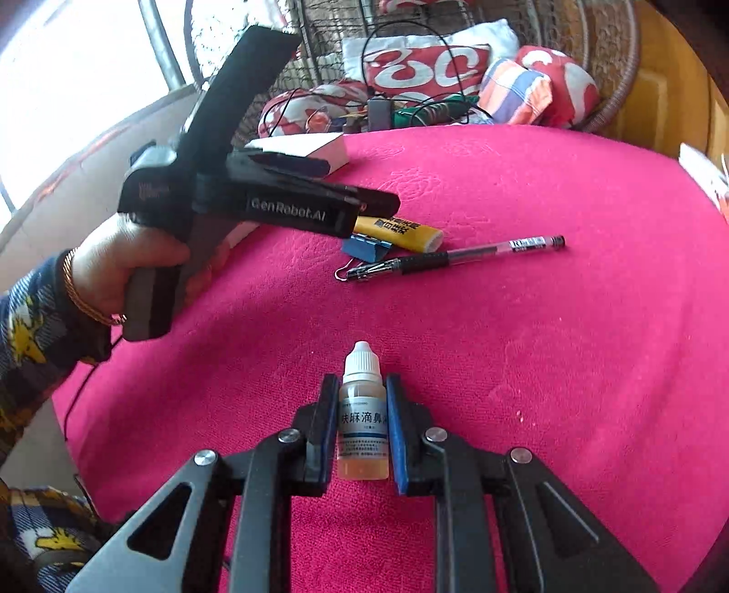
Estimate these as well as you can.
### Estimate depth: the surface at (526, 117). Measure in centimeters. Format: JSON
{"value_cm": 29.2}

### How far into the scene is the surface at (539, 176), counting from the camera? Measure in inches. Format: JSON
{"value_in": 8.2}

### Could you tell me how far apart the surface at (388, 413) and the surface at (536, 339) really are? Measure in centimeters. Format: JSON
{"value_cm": 8.5}

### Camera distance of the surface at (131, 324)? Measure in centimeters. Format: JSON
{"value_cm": 13.5}

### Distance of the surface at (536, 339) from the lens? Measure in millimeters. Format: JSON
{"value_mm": 122}

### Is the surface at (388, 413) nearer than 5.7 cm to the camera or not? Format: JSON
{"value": false}

